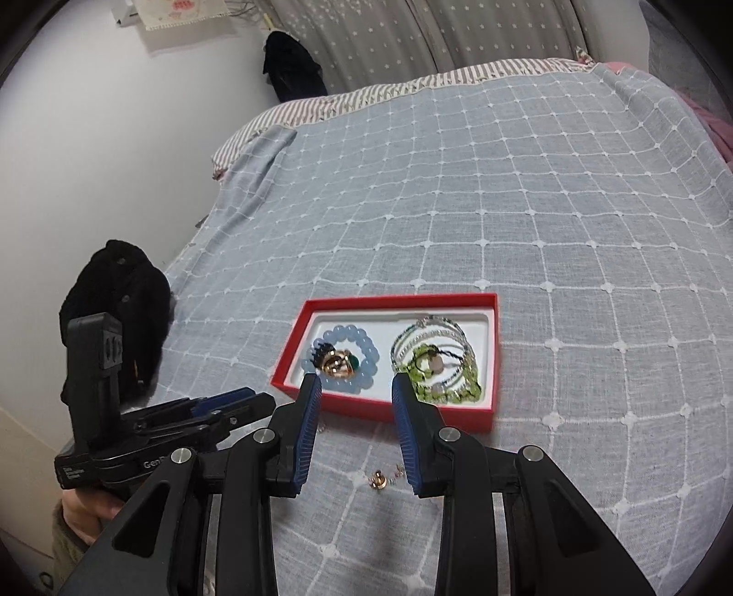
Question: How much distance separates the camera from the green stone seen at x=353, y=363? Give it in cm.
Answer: Approx. 22.4 cm

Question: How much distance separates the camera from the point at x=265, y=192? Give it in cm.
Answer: Approx. 75.6 cm

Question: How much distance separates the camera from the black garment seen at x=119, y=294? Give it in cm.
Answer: Approx. 40.6 cm

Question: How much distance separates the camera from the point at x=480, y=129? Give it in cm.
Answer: Approx. 50.0 cm

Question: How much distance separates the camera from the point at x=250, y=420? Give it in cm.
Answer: Approx. 18.0 cm

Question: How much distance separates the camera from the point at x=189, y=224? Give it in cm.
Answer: Approx. 156.8 cm

